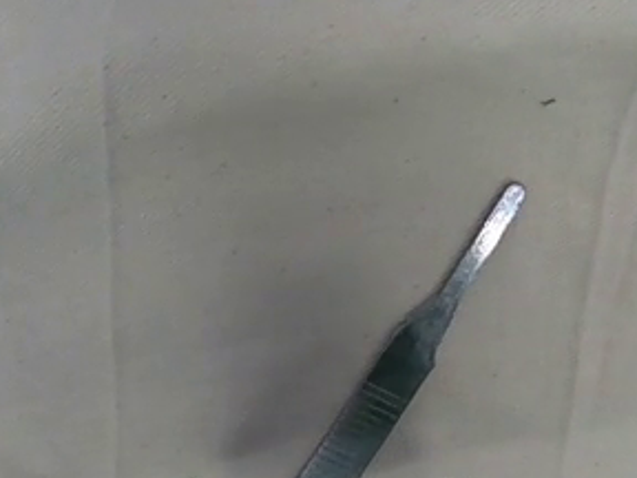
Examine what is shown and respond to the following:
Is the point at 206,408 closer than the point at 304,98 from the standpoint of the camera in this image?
No

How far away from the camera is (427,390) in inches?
5.91

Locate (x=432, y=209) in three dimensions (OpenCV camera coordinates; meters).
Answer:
(0.018, -0.005, 0.138)

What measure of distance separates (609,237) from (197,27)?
71mm

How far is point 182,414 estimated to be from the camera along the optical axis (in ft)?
0.502

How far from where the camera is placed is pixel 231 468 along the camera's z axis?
157mm

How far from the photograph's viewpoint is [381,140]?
13.4 cm

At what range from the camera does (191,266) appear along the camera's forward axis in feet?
0.468

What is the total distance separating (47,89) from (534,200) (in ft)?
0.248

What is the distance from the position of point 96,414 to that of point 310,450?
0.039 metres

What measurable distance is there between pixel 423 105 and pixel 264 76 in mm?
24

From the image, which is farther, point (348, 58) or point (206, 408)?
point (206, 408)

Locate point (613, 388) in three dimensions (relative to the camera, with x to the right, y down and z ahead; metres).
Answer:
(0.053, 0.027, 0.149)

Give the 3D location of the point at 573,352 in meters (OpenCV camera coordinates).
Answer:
(0.045, 0.020, 0.147)

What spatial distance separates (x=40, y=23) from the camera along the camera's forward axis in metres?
0.129

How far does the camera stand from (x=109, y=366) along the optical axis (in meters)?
0.150

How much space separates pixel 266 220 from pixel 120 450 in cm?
5.3

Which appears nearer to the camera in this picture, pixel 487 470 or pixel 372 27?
pixel 372 27

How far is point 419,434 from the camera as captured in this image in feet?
0.505

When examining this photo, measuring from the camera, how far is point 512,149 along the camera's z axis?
0.134m
